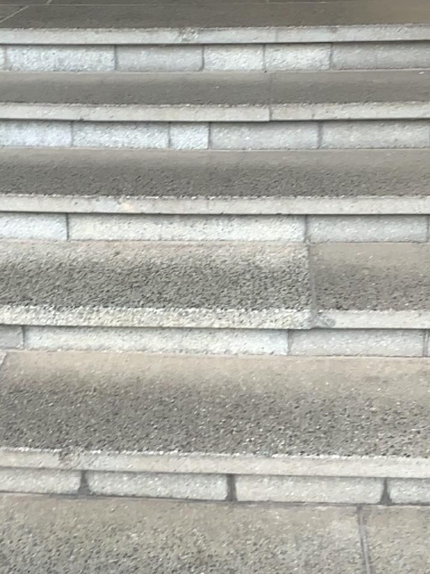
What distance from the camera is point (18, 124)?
2660mm

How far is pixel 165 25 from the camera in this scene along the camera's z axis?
2847 millimetres

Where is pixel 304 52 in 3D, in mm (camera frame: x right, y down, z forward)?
(267, -695, 2785)

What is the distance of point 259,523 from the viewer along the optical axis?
1.91 metres

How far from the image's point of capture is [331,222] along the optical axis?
2.39m

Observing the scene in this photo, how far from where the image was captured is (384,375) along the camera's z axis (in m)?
2.10

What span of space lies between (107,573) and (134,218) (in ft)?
3.05

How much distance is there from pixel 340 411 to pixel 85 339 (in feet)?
1.95

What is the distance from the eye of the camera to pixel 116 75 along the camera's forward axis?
2801 mm

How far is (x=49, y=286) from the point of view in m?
2.23

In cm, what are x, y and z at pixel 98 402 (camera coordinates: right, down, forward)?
(-25, 24, 203)

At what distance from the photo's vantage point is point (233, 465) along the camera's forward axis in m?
1.91

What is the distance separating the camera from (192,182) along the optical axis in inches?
96.1

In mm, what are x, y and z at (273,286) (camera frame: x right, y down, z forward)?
(134, -3, 2207)
